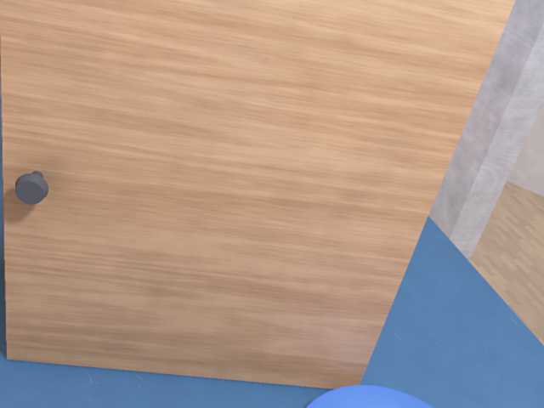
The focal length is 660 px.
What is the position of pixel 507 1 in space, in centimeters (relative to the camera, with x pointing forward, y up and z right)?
(52.2, 16.0, 18.7)

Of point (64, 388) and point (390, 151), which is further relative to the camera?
point (64, 388)

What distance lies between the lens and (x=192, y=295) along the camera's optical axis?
0.673 metres

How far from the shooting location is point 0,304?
30.46 inches

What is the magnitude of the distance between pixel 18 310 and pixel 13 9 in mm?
312

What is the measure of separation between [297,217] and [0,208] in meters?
0.500

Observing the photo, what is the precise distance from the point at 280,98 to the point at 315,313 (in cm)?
25.1

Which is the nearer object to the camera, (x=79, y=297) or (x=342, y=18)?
(x=342, y=18)

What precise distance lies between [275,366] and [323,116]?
0.312m

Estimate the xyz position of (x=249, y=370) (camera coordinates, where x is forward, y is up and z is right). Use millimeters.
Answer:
(740, -186, -25)

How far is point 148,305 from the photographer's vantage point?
0.677 m

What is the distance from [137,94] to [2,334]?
14.10 inches

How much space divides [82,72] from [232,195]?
0.558ft

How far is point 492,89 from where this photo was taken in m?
1.514

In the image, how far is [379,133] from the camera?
1.907 ft

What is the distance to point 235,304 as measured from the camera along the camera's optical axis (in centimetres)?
68.4

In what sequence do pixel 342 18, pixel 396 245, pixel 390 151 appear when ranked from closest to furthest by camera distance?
pixel 342 18 < pixel 390 151 < pixel 396 245

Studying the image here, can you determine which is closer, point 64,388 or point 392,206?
point 392,206

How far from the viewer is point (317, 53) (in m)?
0.536

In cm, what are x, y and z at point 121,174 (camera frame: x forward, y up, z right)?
(58.9, 2.6, -13.4)

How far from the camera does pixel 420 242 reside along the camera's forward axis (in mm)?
1068

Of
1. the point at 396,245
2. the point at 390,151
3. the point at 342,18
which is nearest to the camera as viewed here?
the point at 342,18

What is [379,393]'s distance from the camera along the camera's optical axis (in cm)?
75.1
